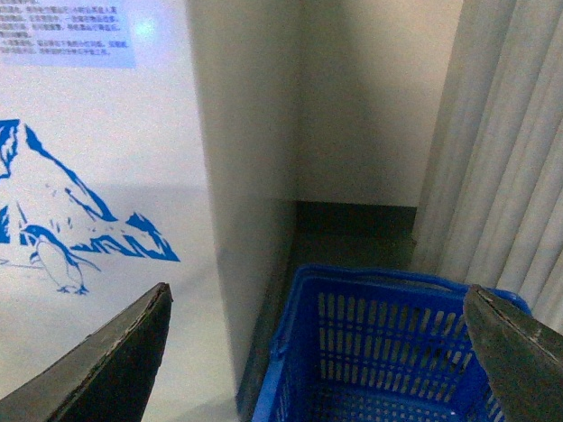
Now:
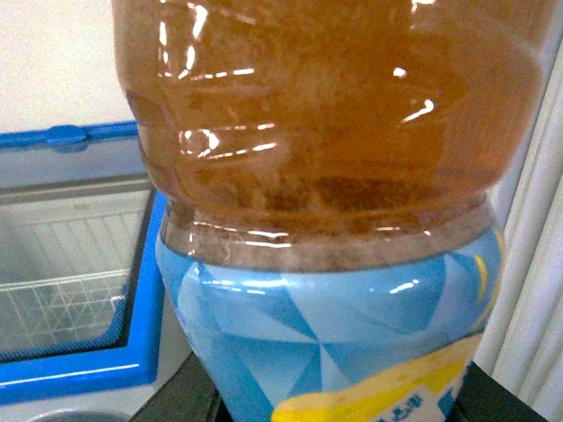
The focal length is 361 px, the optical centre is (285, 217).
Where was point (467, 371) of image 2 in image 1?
on the gripper
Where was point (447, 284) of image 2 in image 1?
out of view
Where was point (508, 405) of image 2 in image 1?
on the gripper
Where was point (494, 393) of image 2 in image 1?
on the gripper
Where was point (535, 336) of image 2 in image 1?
out of view
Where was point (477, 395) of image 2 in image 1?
on the gripper
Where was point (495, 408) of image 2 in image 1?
on the gripper
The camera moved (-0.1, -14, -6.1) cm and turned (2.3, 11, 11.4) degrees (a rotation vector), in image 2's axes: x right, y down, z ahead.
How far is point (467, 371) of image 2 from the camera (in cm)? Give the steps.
Match in image 1: it moves with the camera, so can't triangulate
Estimated depth ≈ 6.8 cm
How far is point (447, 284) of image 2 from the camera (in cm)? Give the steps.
Match in image 1: out of view, so can't triangulate
Estimated depth ≈ 7.0 cm
